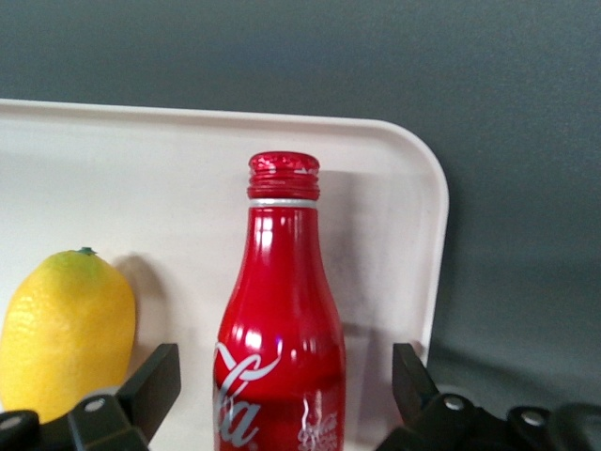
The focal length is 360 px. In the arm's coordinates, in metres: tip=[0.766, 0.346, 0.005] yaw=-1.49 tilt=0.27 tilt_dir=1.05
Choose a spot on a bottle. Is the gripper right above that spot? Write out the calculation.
Bottle: pixel (278, 366)
Going straight down, the gripper lands at: (282, 350)
Gap right in the image ~ 0.007 m
Gap up in the image ~ 0.003 m
Image right, in the arm's axes = (cos(yaw), sin(yaw)) = (cos(-1.49), sin(-1.49)) = (0.081, -0.997)
Image up, in the arm's axes = (-sin(yaw), cos(yaw)) = (0.997, 0.081)
Move = gap right * image right + gap up * image up = 0.007 * (0.081, -0.997) + 0.003 * (0.997, 0.081) = (0.004, -0.007) m
New position = tip + move = (0.766, 0.346) + (0.004, -0.007) = (0.770, 0.339) m
Length of the move = sqrt(0.004**2 + (-0.007)**2) = 0.008 m
Lined up (within 0.02 m)? 0.008 < 0.02, so yes
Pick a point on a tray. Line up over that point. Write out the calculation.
Tray: pixel (143, 185)
Going straight down, the gripper lands at: (282, 350)
Gap right in the image ~ -0.083 m
Gap up in the image ~ 0.078 m
Image right, in the arm's axes = (cos(yaw), sin(yaw)) = (cos(-1.49), sin(-1.49)) = (0.081, -0.997)
Image up, in the arm's axes = (-sin(yaw), cos(yaw)) = (0.997, 0.081)
Move = gap right * image right + gap up * image up = -0.083 * (0.081, -0.997) + 0.078 * (0.997, 0.081) = (0.071, 0.089) m
New position = tip + move = (0.766, 0.346) + (0.071, 0.089) = (0.837, 0.435) m
Length of the move = sqrt(0.071**2 + 0.089**2) = 0.114 m
Lined up before the move (within 0.02 m)? 0.114 >= 0.02, so no
